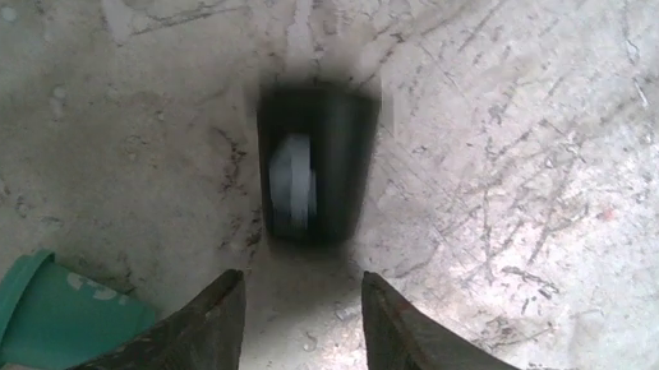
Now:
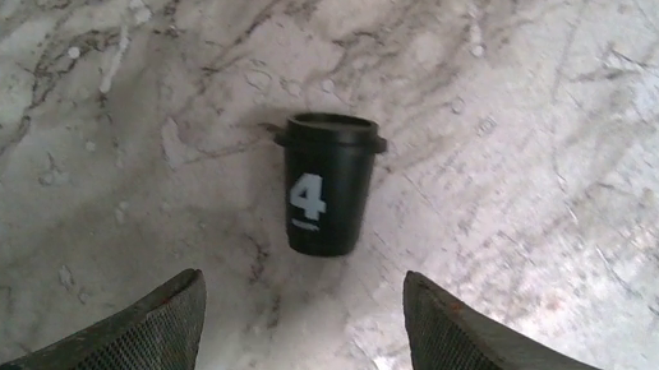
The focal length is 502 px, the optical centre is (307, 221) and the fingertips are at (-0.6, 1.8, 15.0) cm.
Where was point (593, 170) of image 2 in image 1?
out of view
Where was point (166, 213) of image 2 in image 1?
[114, 102]
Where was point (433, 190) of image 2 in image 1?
[458, 65]
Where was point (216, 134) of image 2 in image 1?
out of view
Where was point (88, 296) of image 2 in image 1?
[28, 208]
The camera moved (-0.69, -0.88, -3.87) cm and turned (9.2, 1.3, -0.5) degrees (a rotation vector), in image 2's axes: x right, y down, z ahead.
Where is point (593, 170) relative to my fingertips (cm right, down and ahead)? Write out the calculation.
Same point in image 1: out of view, so can't triangulate
Estimated depth ~ 17.9 cm
Right of the camera = (x - centre x) * depth / focal length = (593 - 307) * 17.9 / 502 = 10.2 cm
Down from the camera = (y - centre y) * depth / focal length = (170 - 221) * 17.9 / 502 = -1.8 cm
From the fingertips = (right, down, depth) - fingertips = (10.2, -1.8, 17.9) - (-0.6, 1.8, 15.0) = (10.8, -3.6, 2.9) cm
Would the fingertips close on that exact spot? no
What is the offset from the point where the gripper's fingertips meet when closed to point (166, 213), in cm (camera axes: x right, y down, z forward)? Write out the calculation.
Same point in image 1: (114, 102)
Lens distortion: small
With the camera's turn undone = (114, 102) rotated by (-9.2, -1.3, 0.5) degrees = (106, 182)
Parallax in x = 106 - 166 = -60 px
Pixels from centre = 106 - 307 = -201 px
Depth = (focal length * move right - pixels from centre * move ahead) / parallax = (502 * (-0.69) - (-201) * (-3.87)) / (-60) = (-346.38 - 777.87) / (-60) = -1124.25 / (-60) = 18.7 cm
Right of the camera = (x - centre x) * depth / focal length = (166 - 307) * 18.7 / 502 = -5.3 cm
Down from the camera = (y - centre y) * depth / focal length = (213 - 221) * 18.7 / 502 = -0.3 cm
From the fingertips = (right, down, depth) - fingertips = (-5.3, -0.3, 18.7) - (-0.6, 1.8, 15.0) = (-4.7, -2.1, 3.7) cm
Would the fingertips close on that exact spot? no
